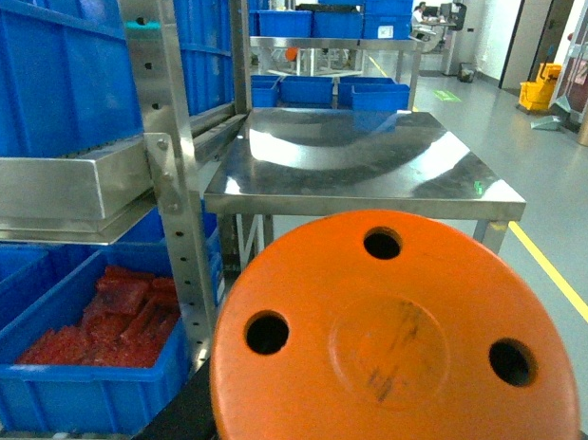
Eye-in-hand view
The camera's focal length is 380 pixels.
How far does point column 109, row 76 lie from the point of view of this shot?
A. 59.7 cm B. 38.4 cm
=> A
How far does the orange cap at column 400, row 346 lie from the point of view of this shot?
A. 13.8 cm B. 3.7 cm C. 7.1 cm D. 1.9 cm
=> C
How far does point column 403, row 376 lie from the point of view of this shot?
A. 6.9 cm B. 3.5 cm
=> A
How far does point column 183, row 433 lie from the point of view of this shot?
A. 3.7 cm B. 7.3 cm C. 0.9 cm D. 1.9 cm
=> B
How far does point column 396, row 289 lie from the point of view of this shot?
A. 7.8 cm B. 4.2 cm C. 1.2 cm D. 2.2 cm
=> A
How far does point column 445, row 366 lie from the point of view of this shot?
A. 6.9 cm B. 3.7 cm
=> A
